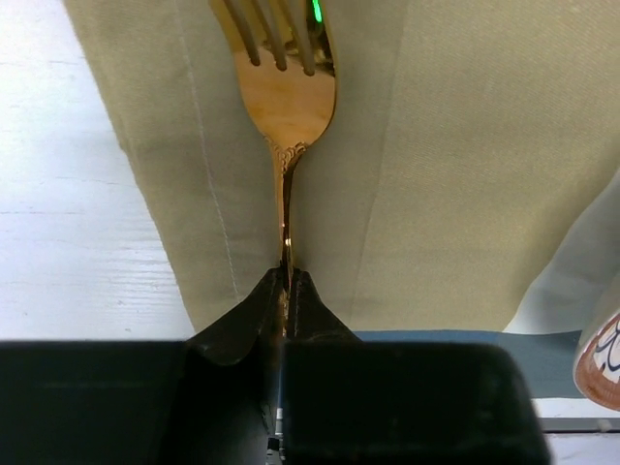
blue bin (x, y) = No blue bin in view.
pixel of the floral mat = Not in frame.
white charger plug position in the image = Can't see any white charger plug.
